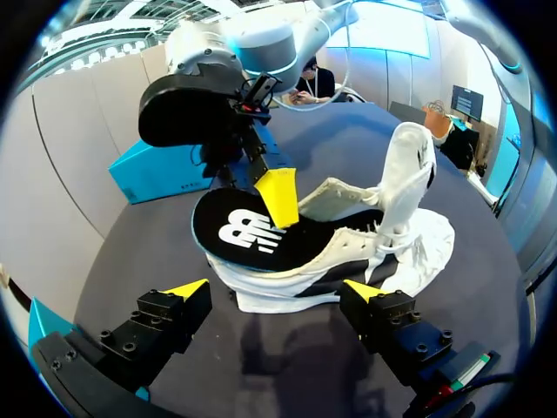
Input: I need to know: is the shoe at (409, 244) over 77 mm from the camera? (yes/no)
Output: yes
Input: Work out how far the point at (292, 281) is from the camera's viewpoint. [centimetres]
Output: Roughly 13.2 cm.
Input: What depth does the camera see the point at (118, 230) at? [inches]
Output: Approximately 14.1 in.
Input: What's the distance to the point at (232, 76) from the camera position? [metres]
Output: It's about 0.147 m away.
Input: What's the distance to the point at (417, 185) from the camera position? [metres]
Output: 0.069 m or so.
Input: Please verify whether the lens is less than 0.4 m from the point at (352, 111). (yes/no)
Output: no
